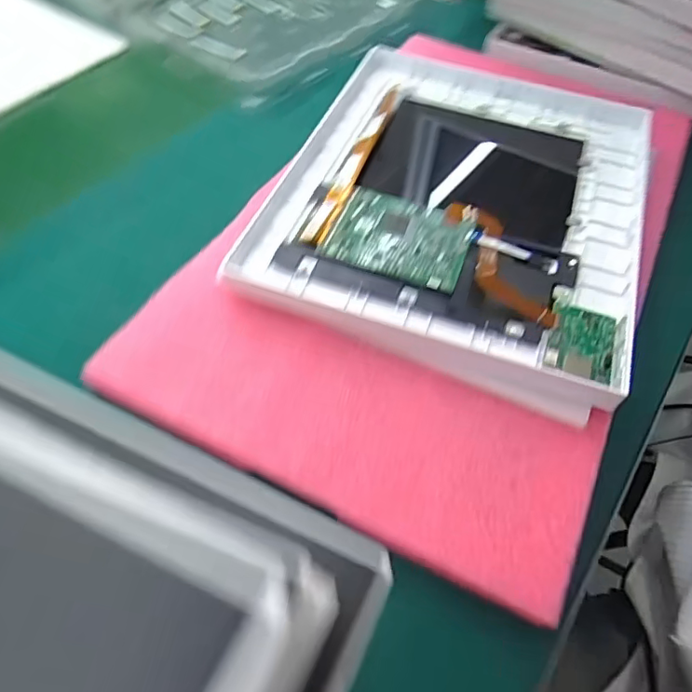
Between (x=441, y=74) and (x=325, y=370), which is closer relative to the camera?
(x=325, y=370)

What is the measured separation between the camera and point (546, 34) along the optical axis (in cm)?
58.4

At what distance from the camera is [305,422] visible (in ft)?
1.052

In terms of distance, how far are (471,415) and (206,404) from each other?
155 millimetres

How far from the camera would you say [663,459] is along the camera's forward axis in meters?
0.539

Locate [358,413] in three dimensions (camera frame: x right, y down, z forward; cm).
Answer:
(0.7, 3.9, 32.6)

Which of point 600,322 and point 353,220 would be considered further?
point 353,220

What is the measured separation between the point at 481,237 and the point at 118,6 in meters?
0.537

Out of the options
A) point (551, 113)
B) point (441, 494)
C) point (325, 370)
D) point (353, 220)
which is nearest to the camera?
point (441, 494)

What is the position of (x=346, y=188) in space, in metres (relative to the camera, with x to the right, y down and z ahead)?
(0.001, -0.116, 0.413)

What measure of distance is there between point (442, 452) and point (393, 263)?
12.9 centimetres

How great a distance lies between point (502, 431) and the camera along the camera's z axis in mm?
327

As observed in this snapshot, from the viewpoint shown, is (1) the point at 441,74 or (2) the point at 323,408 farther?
(1) the point at 441,74

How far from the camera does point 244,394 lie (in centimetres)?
32.9

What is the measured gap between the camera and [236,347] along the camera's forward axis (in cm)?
34.6

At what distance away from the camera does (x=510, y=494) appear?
306 mm

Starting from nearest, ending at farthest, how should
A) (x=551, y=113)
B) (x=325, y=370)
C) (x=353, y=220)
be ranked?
(x=325, y=370) < (x=353, y=220) < (x=551, y=113)

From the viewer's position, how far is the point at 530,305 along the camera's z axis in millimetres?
356

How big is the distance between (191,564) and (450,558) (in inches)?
7.83

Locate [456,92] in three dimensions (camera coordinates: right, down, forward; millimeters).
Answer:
(99, -226, 498)

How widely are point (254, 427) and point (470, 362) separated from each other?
0.428ft

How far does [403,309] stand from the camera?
1.173 feet

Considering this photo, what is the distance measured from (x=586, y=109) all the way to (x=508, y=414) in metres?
0.312
